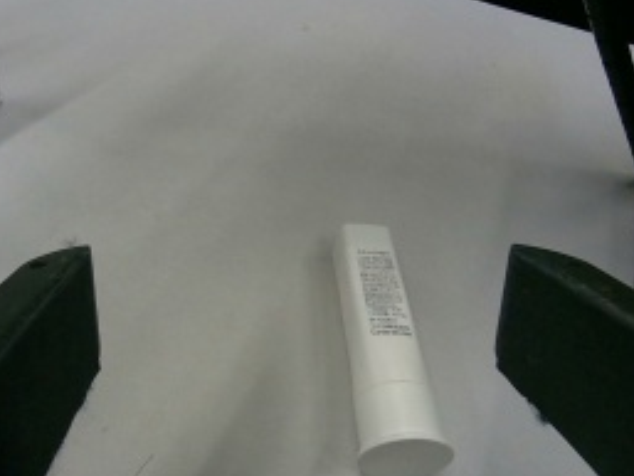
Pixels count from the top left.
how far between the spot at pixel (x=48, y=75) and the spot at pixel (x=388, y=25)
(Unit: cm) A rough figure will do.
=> Somewhere around 24 cm.
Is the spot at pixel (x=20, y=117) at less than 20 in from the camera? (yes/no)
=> Yes.
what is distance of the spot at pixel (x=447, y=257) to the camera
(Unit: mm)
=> Around 236 mm.
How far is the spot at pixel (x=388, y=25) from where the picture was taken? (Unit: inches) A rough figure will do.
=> 16 in from the camera.
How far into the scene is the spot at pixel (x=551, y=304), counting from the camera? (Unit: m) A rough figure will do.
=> It's roughly 0.09 m from the lens.
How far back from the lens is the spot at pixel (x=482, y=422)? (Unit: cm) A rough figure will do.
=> About 18 cm from the camera.
